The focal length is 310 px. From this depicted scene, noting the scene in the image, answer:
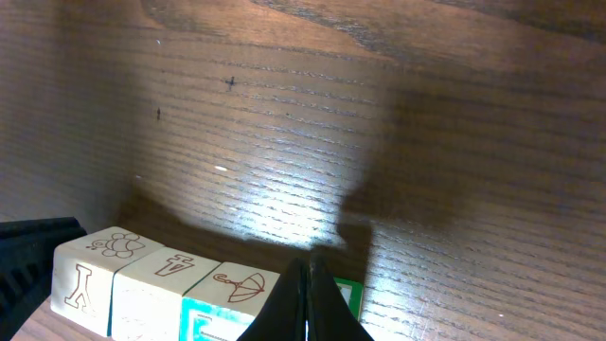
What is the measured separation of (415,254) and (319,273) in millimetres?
49

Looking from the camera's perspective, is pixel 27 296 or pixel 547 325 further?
pixel 27 296

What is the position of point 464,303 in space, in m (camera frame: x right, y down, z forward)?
(0.059, 0.048, 0.109)

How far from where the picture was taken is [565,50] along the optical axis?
92 millimetres

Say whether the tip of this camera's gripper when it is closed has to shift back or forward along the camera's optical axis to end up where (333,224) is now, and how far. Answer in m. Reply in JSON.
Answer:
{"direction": "forward", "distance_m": 0.024}

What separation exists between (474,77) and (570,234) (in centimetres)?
5.9

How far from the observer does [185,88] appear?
0.425 ft

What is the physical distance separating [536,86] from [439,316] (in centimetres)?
8.5

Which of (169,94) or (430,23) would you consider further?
(169,94)

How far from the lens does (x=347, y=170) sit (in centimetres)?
11.5

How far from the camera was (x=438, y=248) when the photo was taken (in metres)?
0.109

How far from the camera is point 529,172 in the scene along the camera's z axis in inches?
3.87

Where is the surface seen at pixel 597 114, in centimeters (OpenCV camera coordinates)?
(8.9, -1.6, 9.1)

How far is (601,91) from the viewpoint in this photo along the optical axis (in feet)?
0.297

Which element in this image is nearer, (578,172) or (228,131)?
(578,172)

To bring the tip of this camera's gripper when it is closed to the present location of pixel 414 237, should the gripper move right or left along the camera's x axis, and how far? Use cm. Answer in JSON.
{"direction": "right", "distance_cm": 4.1}

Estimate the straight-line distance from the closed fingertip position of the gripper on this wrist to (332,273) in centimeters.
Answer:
3.0

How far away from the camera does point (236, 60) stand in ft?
0.398

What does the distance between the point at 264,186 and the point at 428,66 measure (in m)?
0.074

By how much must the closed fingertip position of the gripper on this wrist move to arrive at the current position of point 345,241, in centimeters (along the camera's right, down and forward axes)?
(1.7, -0.7, 2.3)

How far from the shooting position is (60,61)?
14.7 centimetres

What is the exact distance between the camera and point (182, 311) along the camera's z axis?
0.106 m

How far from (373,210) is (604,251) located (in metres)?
0.071

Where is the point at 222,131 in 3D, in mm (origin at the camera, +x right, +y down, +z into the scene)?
(-32, -16, 127)

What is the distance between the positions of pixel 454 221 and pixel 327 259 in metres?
0.049
